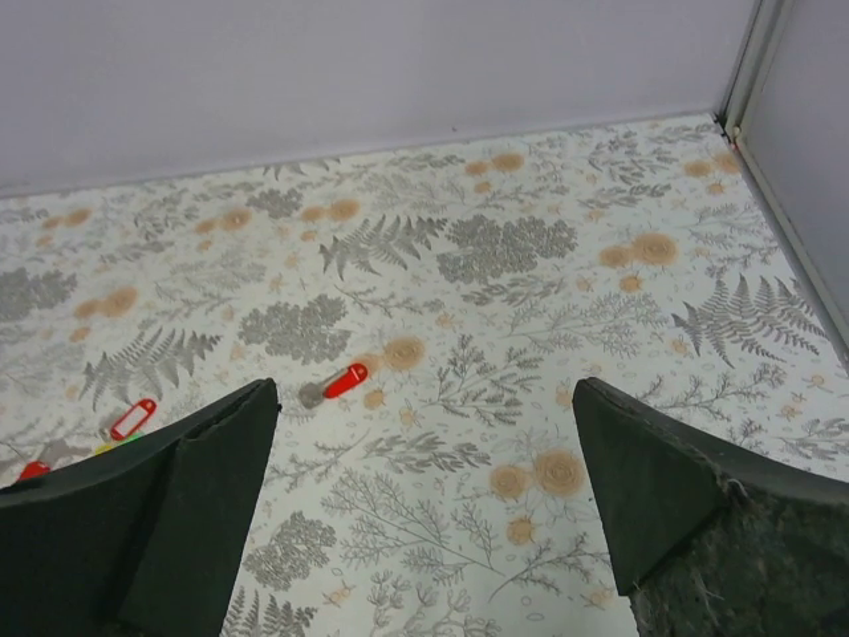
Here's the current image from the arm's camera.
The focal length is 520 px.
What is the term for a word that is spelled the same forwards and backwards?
Such a word is called a palindrome.

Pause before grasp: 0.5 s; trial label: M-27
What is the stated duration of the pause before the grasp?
The pause before the grasp lasts 0.5 s.

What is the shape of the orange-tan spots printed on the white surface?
Round, like circles

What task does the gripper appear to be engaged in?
Picking up small objects

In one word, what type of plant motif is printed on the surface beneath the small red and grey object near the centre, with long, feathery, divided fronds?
Fern

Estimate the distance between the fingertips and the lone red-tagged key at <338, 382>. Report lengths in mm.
~356 millimeters

